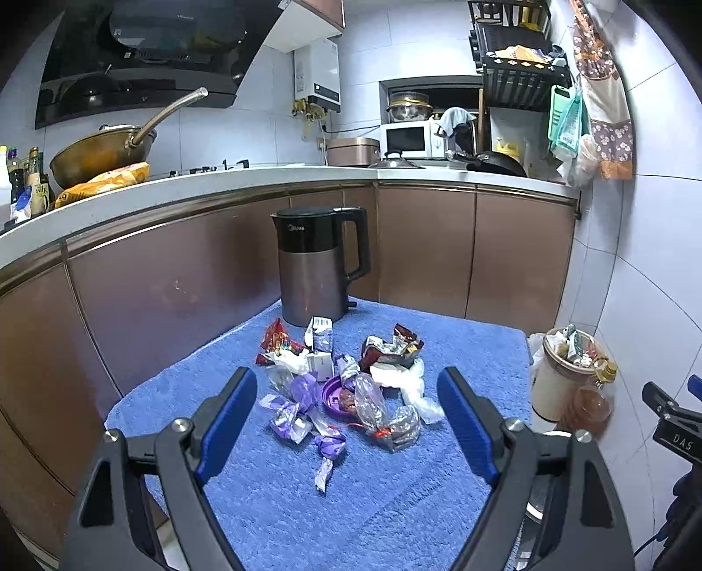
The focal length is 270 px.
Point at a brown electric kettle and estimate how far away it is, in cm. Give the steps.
Pixel: (316, 268)
Opposite edges: (318, 207), (330, 320)
Size in the image = √((330 − 318)² + (320 − 207)²) = 114 px
Physical size ≈ 23.6 cm
Depth = focal length × physical size ÷ size in the image = 270 × 23.6 ÷ 114 = 55.9 cm
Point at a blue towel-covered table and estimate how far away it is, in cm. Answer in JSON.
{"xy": [360, 505], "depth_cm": 21.7}
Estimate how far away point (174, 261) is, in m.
0.425
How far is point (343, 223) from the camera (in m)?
0.554
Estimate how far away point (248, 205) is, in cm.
56.0
